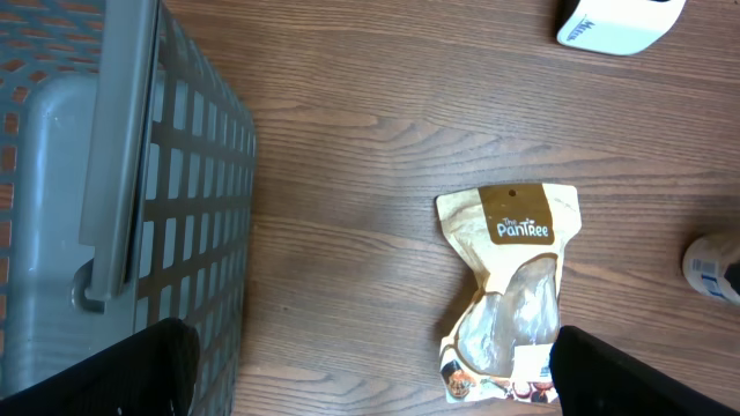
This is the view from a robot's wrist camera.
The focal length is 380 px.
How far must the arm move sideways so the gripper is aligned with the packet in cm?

right by 13.8

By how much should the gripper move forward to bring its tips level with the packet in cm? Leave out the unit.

26.0

